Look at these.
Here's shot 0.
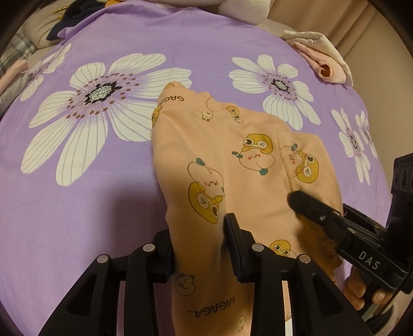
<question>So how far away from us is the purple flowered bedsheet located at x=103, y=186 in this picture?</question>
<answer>about 4.6 inches</answer>
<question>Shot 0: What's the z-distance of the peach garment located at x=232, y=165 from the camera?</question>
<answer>about 5.5 inches</answer>
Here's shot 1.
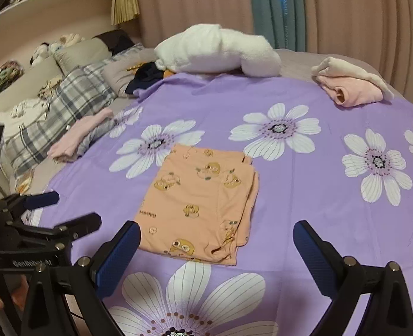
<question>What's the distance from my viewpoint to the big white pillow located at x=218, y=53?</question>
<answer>about 20.8 inches</answer>
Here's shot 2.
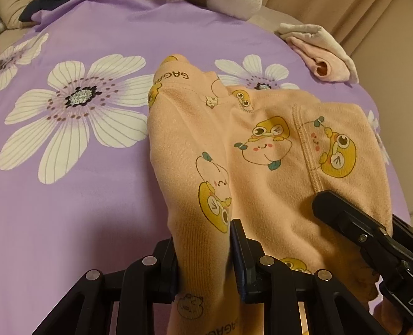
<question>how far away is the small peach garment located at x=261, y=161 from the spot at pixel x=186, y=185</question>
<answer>about 2.8 inches</answer>
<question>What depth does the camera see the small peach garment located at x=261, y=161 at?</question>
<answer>about 5.4 inches</answer>
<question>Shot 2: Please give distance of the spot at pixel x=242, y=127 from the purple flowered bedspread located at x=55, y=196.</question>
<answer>about 7.3 inches</answer>
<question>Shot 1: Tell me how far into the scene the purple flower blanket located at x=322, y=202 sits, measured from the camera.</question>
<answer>about 10.6 inches</answer>
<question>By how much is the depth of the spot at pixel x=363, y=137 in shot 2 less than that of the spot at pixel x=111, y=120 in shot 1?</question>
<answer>21.3 inches</answer>
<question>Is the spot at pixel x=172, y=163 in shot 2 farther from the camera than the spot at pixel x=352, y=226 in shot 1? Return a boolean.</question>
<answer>false</answer>
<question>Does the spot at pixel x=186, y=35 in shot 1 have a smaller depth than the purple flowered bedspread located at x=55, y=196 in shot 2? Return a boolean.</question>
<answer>false</answer>
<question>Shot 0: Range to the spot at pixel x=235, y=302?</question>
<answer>about 3.2 inches</answer>
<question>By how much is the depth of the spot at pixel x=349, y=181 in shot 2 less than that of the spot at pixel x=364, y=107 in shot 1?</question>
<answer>11.8 inches</answer>
